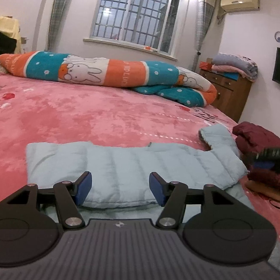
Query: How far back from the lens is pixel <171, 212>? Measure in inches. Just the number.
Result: 2.7
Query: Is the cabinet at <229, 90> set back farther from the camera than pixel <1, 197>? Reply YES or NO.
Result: YES
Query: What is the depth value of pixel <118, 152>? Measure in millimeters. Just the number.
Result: 278
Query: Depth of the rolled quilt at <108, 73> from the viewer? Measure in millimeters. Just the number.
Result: 822
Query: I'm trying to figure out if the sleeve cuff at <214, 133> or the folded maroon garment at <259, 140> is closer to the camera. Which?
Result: folded maroon garment
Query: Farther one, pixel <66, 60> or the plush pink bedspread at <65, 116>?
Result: pixel <66, 60>
